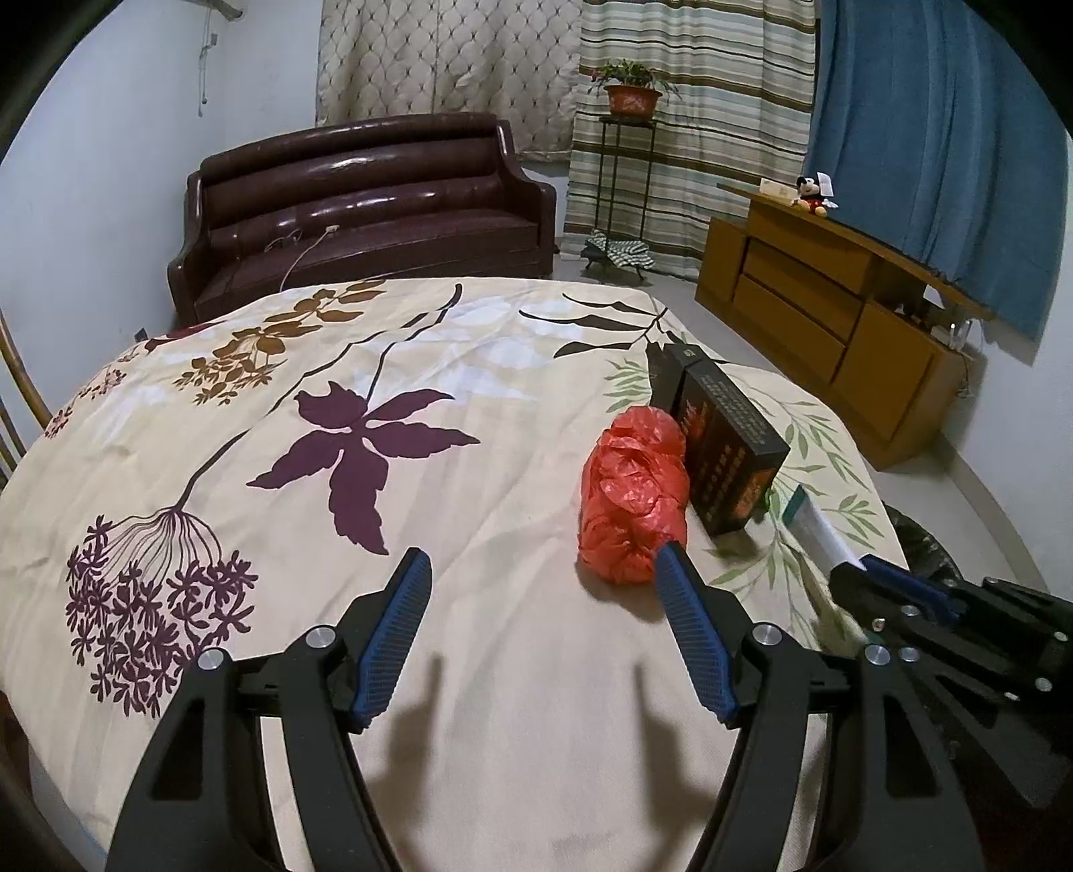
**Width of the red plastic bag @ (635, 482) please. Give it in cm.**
Around 4.3 cm across.

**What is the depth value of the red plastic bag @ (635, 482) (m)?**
0.148 m, roughly.

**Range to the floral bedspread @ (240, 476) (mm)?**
It's about 184 mm away.

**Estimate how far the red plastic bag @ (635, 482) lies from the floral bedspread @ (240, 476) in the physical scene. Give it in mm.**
I'd say 205 mm.

